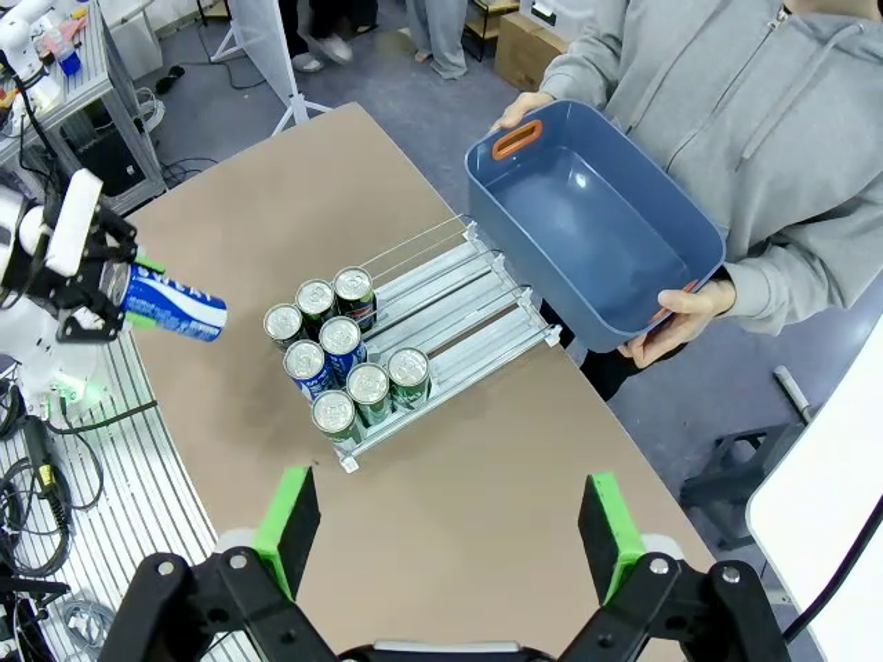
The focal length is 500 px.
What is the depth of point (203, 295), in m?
0.49
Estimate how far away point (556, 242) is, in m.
0.60
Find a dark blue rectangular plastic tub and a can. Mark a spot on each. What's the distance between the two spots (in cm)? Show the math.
Dark blue rectangular plastic tub: at (596, 226), depth ≈ 60.5 cm
Can: at (366, 382), depth ≈ 58.4 cm
Offset in the image plane ≈ 34.9 cm
Depth offset = 60.5 - 58.4 = 2.1 cm
Straight-line distance = √(offset in the image plane² + depth offset²) = √(34.9² + 2.1²) = 35.0 cm
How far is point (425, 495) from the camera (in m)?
0.67
